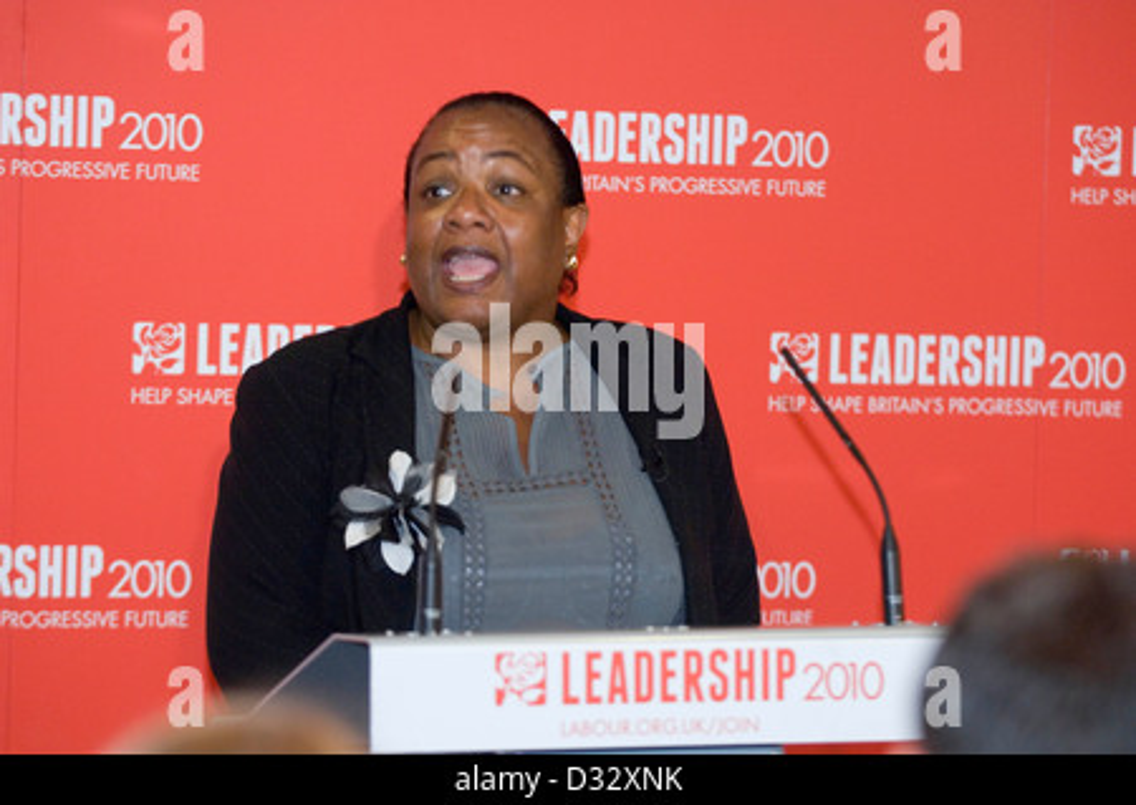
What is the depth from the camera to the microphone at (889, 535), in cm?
475.8
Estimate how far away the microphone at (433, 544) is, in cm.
470.1
